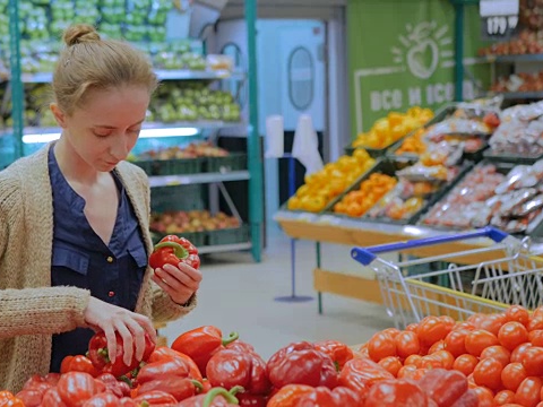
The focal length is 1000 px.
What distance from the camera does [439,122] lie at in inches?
278

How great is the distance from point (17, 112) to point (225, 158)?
1952 mm

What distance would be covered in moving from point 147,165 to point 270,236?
2448 mm

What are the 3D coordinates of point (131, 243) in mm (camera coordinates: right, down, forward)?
(-336, 97, 2391)

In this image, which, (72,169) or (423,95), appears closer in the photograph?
(72,169)

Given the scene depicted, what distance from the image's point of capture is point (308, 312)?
6.83m

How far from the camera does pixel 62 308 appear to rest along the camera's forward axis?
80.2 inches

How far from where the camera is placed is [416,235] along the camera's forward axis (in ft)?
19.2

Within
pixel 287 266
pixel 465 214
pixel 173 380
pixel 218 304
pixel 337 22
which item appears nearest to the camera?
pixel 173 380

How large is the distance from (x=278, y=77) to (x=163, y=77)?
2.77 m

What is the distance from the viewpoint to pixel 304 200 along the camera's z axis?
682cm

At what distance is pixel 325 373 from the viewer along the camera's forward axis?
1.79 meters

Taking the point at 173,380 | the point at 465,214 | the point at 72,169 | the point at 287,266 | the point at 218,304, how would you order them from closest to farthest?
the point at 173,380 → the point at 72,169 → the point at 465,214 → the point at 218,304 → the point at 287,266

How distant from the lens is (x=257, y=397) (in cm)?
183

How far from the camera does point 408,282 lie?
134 inches

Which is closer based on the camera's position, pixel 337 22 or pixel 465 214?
pixel 465 214

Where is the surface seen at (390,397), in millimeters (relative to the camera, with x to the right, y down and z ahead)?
(193, 314, 1620)

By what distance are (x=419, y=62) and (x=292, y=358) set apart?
393 inches

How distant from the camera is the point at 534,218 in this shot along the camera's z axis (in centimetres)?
538

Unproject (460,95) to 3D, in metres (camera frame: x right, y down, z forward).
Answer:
(2.22, -1.27, 11.77)

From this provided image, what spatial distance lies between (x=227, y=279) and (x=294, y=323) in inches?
66.8

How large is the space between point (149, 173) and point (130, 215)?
6.28m

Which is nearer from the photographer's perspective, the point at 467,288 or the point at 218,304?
the point at 467,288
